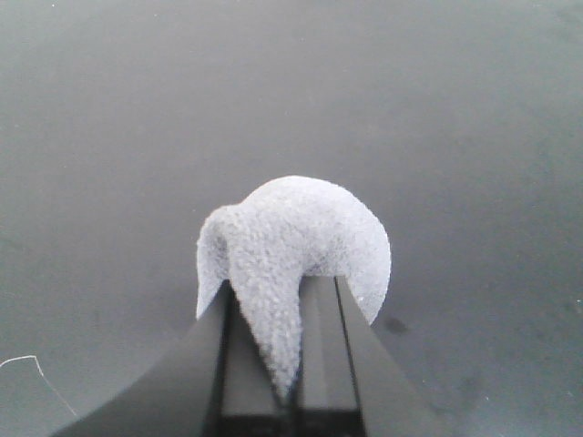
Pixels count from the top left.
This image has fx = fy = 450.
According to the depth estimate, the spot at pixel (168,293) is 35.7 centimeters from the camera.
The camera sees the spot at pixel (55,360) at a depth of 33.1 centimeters.
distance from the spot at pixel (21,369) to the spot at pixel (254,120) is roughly 28.4 centimeters
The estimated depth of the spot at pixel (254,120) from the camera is 44.7 centimeters.
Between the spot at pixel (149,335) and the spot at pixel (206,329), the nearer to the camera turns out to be the spot at pixel (206,329).
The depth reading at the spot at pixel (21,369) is 32.7 centimeters.
